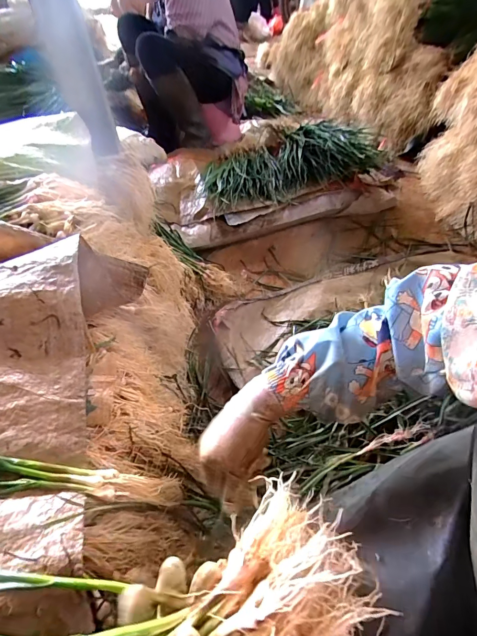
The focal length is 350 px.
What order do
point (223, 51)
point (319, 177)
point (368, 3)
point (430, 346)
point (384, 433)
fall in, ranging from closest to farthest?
point (430, 346) < point (384, 433) < point (319, 177) < point (223, 51) < point (368, 3)

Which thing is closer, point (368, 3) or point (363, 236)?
point (363, 236)

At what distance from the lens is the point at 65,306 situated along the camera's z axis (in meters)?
0.47

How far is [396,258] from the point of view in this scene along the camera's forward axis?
1.09 m

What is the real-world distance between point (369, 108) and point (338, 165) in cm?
59.4

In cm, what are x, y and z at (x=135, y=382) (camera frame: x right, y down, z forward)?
(-14.7, 9.3, 50.3)

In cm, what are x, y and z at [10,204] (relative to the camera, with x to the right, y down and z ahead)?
(-40.7, -20.2, 62.8)

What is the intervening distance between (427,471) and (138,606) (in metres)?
0.32

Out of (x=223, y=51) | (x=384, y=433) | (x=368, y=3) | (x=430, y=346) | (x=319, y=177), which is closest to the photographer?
(x=430, y=346)

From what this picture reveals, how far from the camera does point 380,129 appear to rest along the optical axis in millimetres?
1478

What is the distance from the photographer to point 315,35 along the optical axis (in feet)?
5.55

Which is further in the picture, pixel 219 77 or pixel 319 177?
pixel 219 77

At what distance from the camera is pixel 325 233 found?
1.21 meters

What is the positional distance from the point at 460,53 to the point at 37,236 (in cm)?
174.2

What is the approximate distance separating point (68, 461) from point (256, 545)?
0.822 ft

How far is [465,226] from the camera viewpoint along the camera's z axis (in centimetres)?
115.8

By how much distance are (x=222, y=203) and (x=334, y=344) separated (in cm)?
91.5

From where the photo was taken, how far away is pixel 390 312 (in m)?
0.35

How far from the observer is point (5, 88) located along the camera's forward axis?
1.42 metres

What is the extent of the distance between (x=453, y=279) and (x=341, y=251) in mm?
874

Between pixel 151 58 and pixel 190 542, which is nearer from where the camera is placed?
pixel 190 542

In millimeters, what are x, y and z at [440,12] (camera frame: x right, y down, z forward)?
(712, -1075, 1240)

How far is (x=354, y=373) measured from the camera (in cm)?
36.8
